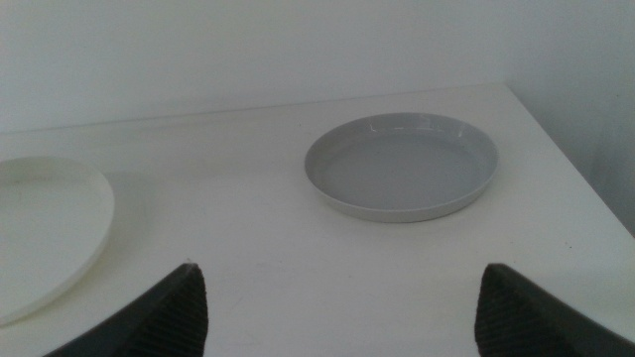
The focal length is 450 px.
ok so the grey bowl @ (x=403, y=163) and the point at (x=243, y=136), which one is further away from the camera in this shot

point at (x=243, y=136)

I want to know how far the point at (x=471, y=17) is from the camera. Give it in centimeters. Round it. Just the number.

56

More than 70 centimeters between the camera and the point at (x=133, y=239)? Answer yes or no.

No.

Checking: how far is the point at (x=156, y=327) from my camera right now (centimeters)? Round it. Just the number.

9

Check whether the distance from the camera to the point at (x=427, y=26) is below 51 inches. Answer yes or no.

Yes.

